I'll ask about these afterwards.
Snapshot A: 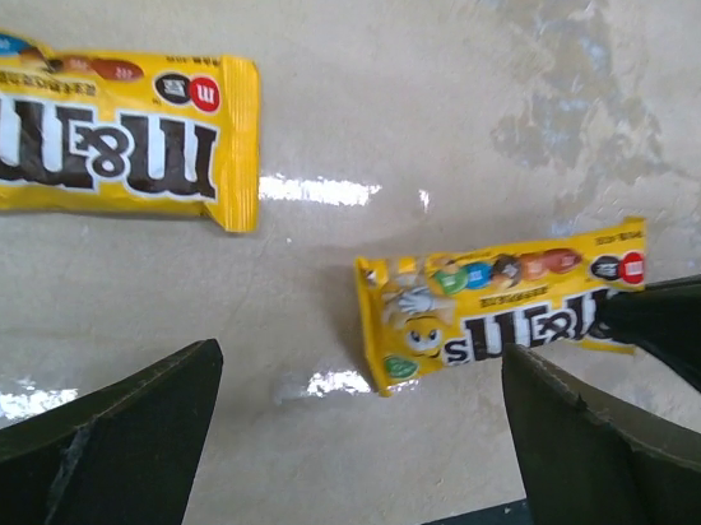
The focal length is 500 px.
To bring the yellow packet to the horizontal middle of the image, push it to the right.
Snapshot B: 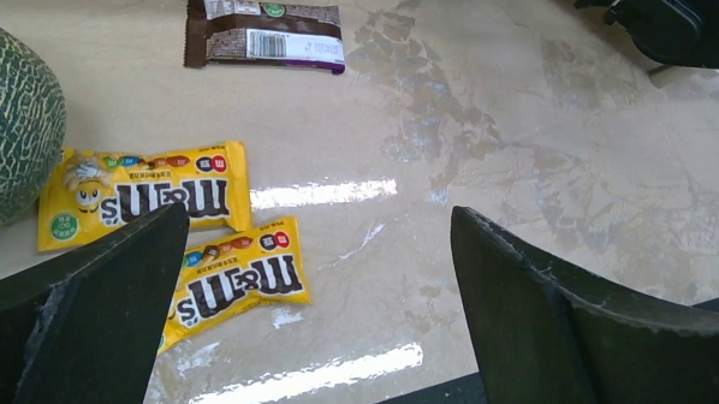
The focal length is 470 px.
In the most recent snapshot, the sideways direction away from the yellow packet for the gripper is right.
